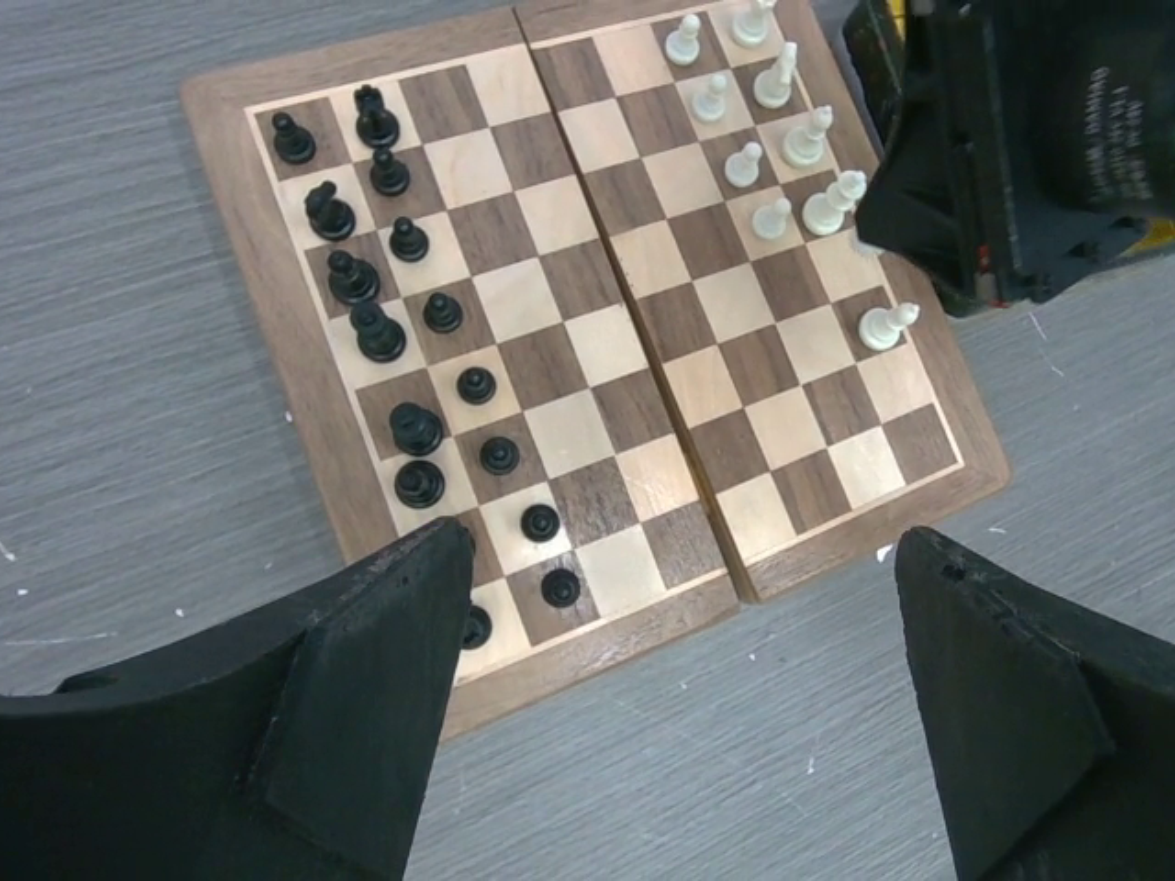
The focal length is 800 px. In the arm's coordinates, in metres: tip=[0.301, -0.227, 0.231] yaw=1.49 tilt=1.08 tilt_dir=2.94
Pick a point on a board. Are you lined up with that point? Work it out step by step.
Board: pixel (518, 261)
Going straight down, the gripper lands at: (580, 573)
Gap right in the image ~ -0.032 m
Gap up in the image ~ 0.131 m
Image right, in the arm's axes = (cos(yaw), sin(yaw)) = (cos(1.49), sin(1.49)) = (0.081, 0.997)
Image up, in the arm's axes = (-sin(yaw), cos(yaw)) = (-0.997, 0.081)
Move = gap right * image right + gap up * image up = -0.032 * (0.081, 0.997) + 0.131 * (-0.997, 0.081) = (-0.133, -0.021) m
Goal = tip + move = (0.301, -0.227) + (-0.133, -0.021) = (0.168, -0.248) m
Distance to move = sqrt((-0.133)**2 + (-0.021)**2) = 0.135 m
Lined up (within 0.02 m)? 0.135 >= 0.02, so no
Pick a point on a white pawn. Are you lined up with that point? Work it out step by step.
White pawn: pixel (680, 46)
Going straight down, the gripper lands at: (580, 573)
Gap right in the image ~ 0.037 m
Gap up in the image ~ 0.242 m
Image right, in the arm's axes = (cos(yaw), sin(yaw)) = (cos(1.49), sin(1.49)) = (0.081, 0.997)
Image up, in the arm's axes = (-sin(yaw), cos(yaw)) = (-0.997, 0.081)
Move = gap right * image right + gap up * image up = 0.037 * (0.081, 0.997) + 0.242 * (-0.997, 0.081) = (-0.238, 0.056) m
Goal = tip + move = (0.301, -0.227) + (-0.238, 0.056) = (0.063, -0.171) m
Distance to move = sqrt((-0.238)**2 + 0.056**2) = 0.244 m
Lined up (within 0.02 m)? 0.244 >= 0.02, so no
